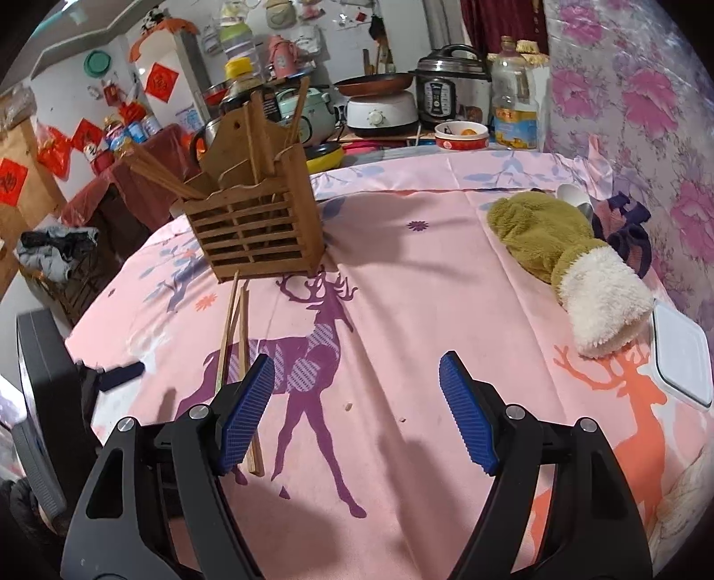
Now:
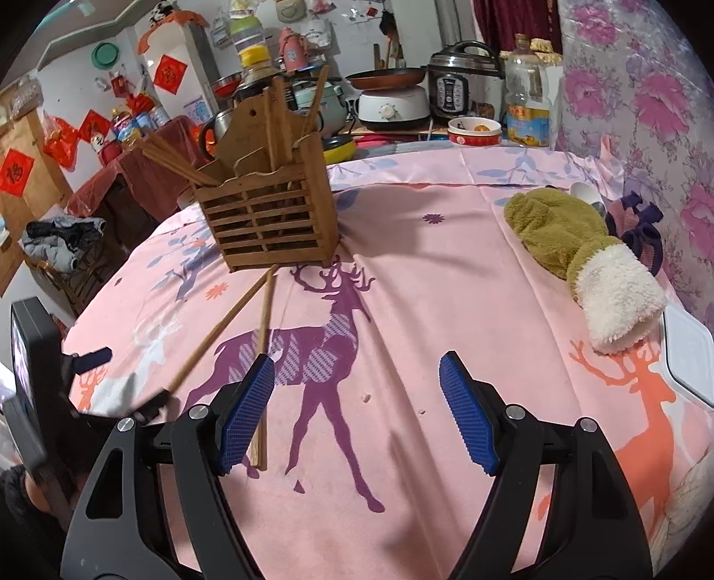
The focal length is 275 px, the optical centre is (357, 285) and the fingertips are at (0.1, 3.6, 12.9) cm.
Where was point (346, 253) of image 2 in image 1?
[331, 263]
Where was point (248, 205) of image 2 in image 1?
[234, 217]
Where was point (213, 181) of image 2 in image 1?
[199, 195]
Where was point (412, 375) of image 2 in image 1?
[393, 383]
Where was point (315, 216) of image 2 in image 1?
[299, 227]
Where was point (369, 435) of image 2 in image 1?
[351, 443]
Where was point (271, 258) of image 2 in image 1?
[258, 268]
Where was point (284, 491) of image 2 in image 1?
[270, 497]
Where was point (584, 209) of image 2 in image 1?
[569, 212]
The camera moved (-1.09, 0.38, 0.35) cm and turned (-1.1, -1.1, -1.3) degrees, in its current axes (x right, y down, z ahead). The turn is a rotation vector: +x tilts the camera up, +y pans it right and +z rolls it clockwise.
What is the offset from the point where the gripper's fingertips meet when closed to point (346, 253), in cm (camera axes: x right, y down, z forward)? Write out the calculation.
Match in image 1: (331, 263)
Lens distortion: small
Without the rotation = (331, 263) rotated by (1.1, 1.1, 1.3) degrees = (337, 257)
Shift in x = 337 - 346 = -9 px, too small to triangulate
Depth by eye ≈ 30.5 cm
Right of the camera = (x - centre x) * depth / focal length = (346 - 357) * 30.5 / 275 = -1.2 cm
Down from the camera = (y - centre y) * depth / focal length = (253 - 285) * 30.5 / 275 = -3.5 cm
From the fingertips = (right, down, depth) - fingertips = (-1.2, -3.5, 30.5) - (0.1, 3.6, 12.9) = (-1.3, -7.1, 17.6) cm
Between the fingers? no
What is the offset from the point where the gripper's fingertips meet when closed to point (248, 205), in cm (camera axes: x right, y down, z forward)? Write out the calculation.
Match in image 1: (234, 217)
Lens distortion: small
Without the rotation = (234, 217) rotated by (1.1, 1.1, 1.3) degrees = (241, 209)
Shift in x = 241 - 248 = -7 px, too small to triangulate
Depth by eye ≈ 26.4 cm
Right of the camera ≈ -11.4 cm
Down from the camera ≈ -8.4 cm
From the fingertips = (right, down, depth) - fingertips = (-11.4, -8.4, 26.4) - (0.1, 3.6, 12.9) = (-11.5, -12.0, 13.5) cm
Between the fingers? no
